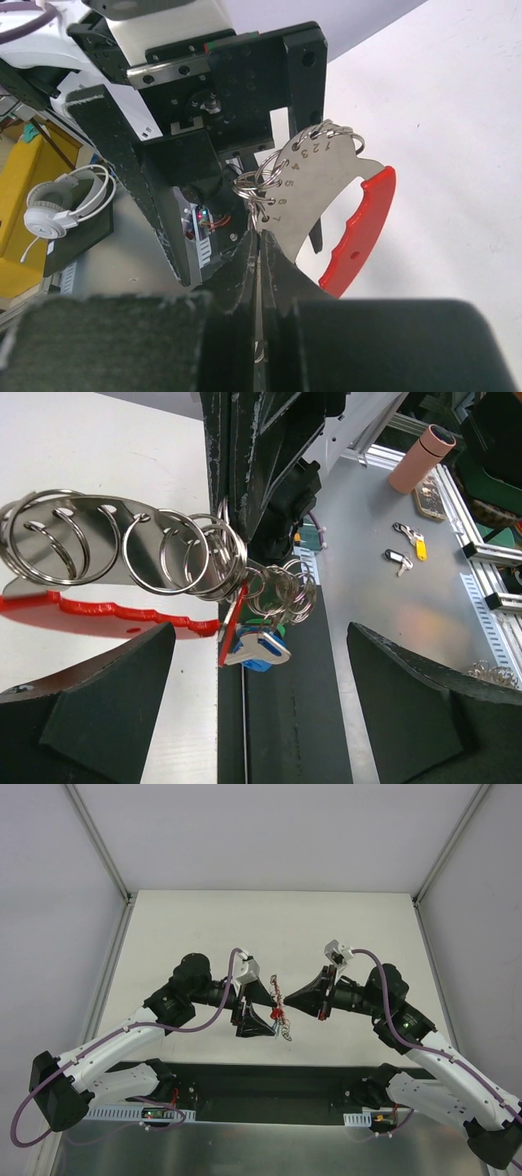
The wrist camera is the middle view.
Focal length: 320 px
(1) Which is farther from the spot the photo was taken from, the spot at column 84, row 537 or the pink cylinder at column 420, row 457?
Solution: The pink cylinder at column 420, row 457 lies farther out.
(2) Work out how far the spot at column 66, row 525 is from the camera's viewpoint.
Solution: Its depth is about 3.8 inches.
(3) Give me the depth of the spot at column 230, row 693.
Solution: I'd say 15.4 inches.
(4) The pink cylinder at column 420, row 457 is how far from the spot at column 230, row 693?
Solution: That's roughly 24.0 inches.
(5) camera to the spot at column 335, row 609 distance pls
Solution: I'd estimate 19.8 inches.
